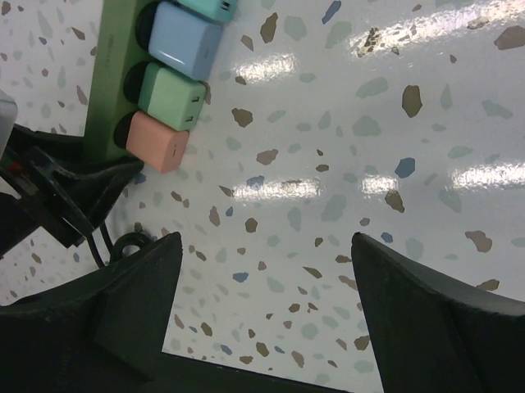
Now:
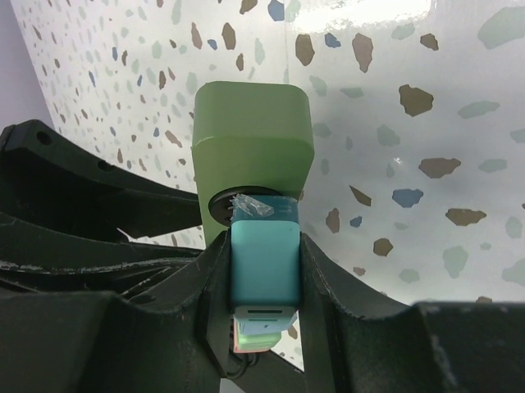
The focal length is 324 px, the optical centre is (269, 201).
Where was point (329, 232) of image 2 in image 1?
[213, 226]
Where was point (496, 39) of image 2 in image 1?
[272, 75]
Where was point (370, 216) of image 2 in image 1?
[237, 204]
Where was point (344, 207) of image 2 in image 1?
[219, 203]
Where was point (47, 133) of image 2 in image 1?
moved
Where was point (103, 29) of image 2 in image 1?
out of view
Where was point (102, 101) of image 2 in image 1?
out of view
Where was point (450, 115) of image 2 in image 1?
[264, 122]
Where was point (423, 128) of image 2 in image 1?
[252, 134]
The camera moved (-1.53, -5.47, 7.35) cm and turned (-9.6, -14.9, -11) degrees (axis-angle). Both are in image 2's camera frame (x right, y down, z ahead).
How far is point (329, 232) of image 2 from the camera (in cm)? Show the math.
In image 1: (213, 226)
Lens distortion: small
With the camera's turn undone = (213, 226) rotated by (9.6, 14.9, 11) degrees = (299, 169)
Parallax in y = 169 - 232 = -63 px
Pixels from centre = 169 - 201 = -32 px
Depth = (focal length * move down - pixels from centre * move ahead) / parallax = (324 * (-5.47) - (-32) * 7.35) / (-63) = (-1772.28 - (-235.2)) / (-63) = -1537.08 / (-63) = 24.4 cm
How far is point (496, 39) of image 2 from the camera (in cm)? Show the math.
In image 1: (272, 75)
Lens distortion: small
With the camera's turn undone = (272, 75) rotated by (9.6, 14.9, 11) degrees = (396, 11)
Parallax in x = 396 - 496 = -100 px
Pixels from centre = 396 - 269 = 127 px
Depth = (focal length * move right - pixels from centre * move ahead) / parallax = (324 * (-1.53) - 127 * 7.35) / (-100) = (-495.72 - 933.45) / (-100) = -1429.17 / (-100) = 14.3 cm
